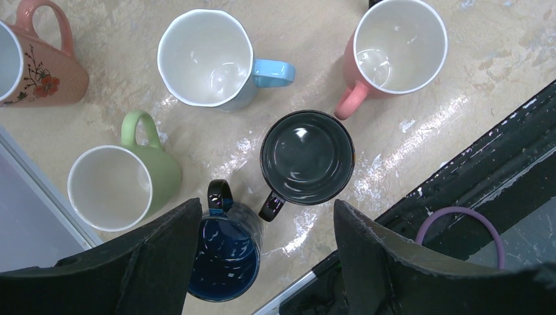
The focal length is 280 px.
**Question:** For the blue handle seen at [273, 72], the stationary target, which direction must the pink flowered mug seen at [43, 75] be moved horizontally in the image?
**Answer:** right

**Question:** quick one: in the image, would the blue handle go down or up to get to the green mug seen at [124, 180]?
**Answer:** down

**Question:** To get to the glossy black cup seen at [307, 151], must the green mug seen at [124, 180] move right or left in the picture?
**Answer:** right

**Question:** Toward the pink flowered mug seen at [43, 75], does the glossy black cup need to move up or down in the image?
**Answer:** up

